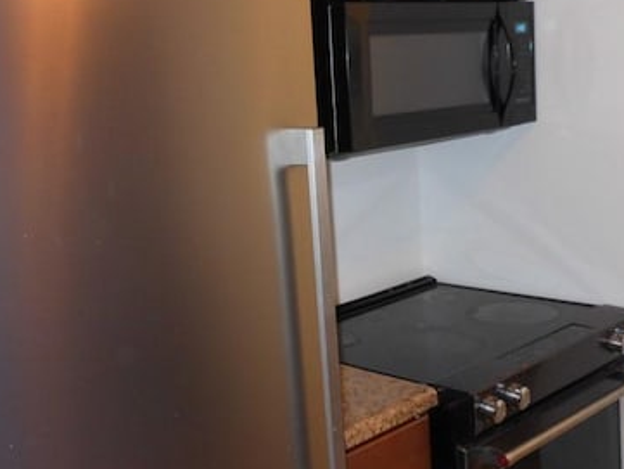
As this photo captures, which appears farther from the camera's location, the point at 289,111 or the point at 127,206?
the point at 289,111

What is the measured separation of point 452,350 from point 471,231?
0.61 m

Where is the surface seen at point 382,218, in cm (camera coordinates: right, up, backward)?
(21, 5, -254)

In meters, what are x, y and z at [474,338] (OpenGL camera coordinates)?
(0.40, -0.26, -2.14)

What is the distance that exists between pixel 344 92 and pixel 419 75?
0.85ft

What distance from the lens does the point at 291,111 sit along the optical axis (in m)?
1.31

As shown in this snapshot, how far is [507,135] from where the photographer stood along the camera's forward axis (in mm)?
2459

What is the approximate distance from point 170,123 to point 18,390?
1.29 ft

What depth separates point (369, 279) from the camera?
2.51 meters

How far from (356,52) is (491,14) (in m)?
0.53

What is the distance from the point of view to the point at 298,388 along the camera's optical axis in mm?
1358

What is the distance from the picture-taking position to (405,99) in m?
1.93

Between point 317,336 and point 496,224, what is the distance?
1.29 m

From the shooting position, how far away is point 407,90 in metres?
1.94

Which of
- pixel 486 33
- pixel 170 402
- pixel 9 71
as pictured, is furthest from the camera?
pixel 486 33

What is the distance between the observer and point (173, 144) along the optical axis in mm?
1142

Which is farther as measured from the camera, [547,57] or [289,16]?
[547,57]

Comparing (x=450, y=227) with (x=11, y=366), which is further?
(x=450, y=227)

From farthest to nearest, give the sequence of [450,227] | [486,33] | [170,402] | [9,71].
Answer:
1. [450,227]
2. [486,33]
3. [170,402]
4. [9,71]

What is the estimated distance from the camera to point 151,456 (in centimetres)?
116

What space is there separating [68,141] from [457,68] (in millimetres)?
1258

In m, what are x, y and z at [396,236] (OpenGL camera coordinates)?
(0.25, 0.00, -2.60)

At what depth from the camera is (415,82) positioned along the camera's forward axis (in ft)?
6.40
